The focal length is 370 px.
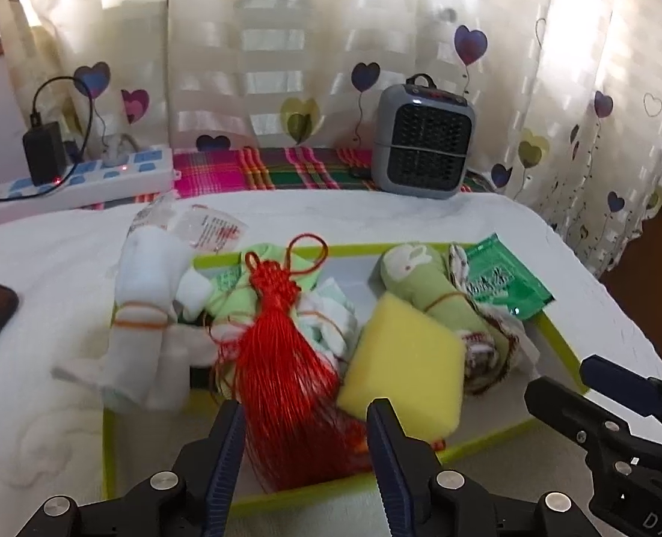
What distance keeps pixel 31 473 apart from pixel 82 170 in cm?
34.7

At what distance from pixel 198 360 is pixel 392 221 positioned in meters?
0.261

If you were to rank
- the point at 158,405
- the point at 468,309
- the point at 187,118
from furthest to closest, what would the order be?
the point at 187,118 > the point at 468,309 > the point at 158,405

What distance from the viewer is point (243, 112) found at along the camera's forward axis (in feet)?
1.460

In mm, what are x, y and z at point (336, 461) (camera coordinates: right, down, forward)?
(3, 81, 141)

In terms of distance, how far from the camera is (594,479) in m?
0.089

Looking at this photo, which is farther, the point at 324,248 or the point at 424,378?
the point at 324,248

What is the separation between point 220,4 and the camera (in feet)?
1.077

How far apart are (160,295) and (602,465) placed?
186 millimetres

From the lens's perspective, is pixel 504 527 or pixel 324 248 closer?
pixel 504 527

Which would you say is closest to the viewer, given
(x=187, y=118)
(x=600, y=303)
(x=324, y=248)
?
(x=324, y=248)

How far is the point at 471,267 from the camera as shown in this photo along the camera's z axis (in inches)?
10.91

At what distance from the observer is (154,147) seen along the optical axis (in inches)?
17.16

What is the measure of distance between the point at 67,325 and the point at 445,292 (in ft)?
0.806

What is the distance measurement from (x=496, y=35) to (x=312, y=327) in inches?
21.25

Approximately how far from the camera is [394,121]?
38.2 centimetres

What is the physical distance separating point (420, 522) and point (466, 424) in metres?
0.149

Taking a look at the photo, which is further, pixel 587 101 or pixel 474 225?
pixel 587 101

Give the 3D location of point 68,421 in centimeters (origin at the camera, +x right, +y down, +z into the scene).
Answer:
(-14.3, 8.0, 15.2)

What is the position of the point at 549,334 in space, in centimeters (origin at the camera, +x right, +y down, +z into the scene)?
(15.8, 4.3, 23.0)

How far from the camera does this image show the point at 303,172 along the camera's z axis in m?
0.455

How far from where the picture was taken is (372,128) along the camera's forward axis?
517mm

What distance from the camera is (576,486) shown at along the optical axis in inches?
6.55
